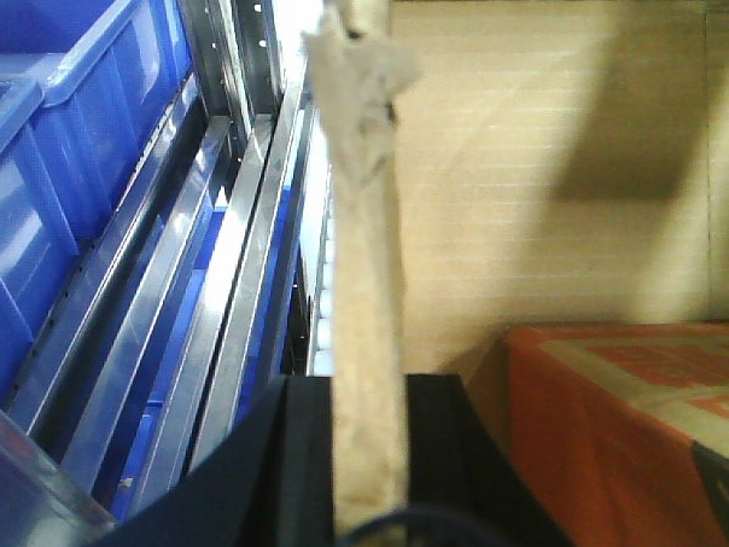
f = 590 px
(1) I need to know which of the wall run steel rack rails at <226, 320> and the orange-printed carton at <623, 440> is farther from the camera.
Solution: The wall run steel rack rails.
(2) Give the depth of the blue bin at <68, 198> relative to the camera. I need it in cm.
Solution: ~56.2 cm.
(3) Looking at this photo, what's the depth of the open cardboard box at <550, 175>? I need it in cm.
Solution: ~26.6 cm.
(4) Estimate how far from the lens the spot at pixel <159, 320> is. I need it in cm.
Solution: ~55.0 cm.
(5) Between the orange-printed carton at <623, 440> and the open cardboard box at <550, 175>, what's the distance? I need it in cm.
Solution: ~11.9 cm.
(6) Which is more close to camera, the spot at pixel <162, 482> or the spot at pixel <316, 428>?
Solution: The spot at pixel <316, 428>.
